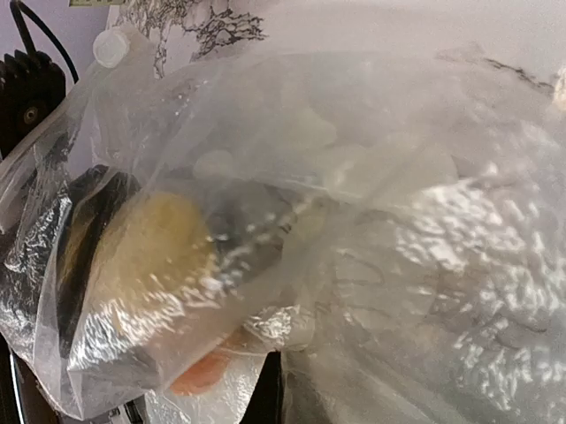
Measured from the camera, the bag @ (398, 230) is 0.081m away.
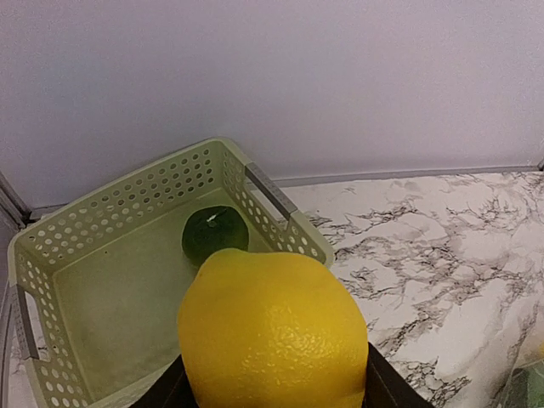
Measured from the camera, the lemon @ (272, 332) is 0.063m away.
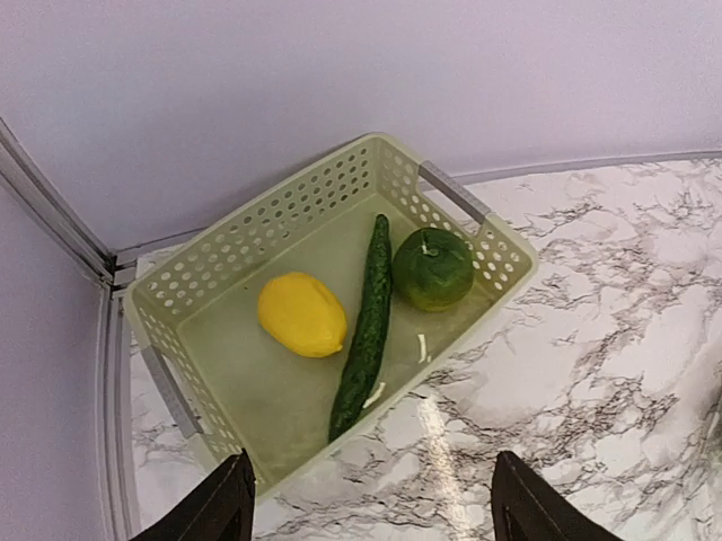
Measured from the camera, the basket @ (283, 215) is 0.356m away.
